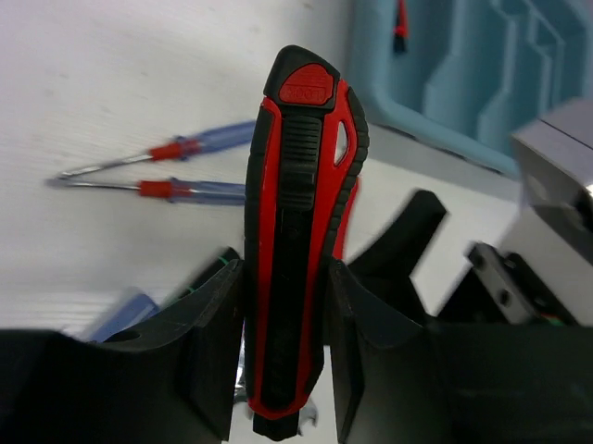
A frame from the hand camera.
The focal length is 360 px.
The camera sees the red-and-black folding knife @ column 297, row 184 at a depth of 12 cm.
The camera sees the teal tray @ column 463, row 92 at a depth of 49 cm.
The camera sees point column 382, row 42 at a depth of 29 cm.
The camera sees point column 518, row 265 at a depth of 14 cm.
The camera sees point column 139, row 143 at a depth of 27 cm.
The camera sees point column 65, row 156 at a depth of 24 cm.
